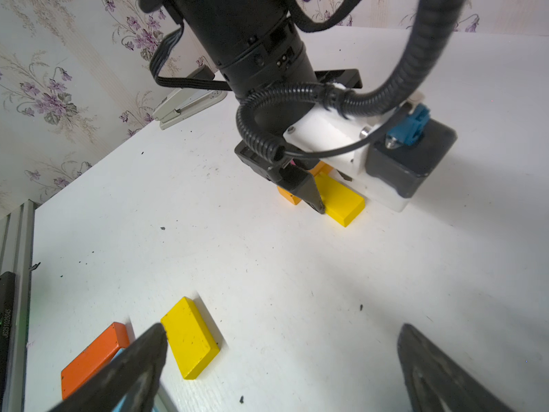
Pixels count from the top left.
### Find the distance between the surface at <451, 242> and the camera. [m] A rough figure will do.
It's roughly 0.19 metres from the lens.

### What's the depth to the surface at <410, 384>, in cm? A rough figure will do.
Around 8 centimetres.

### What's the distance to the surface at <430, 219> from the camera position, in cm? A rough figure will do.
Around 21 centimetres.

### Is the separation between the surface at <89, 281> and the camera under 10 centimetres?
no

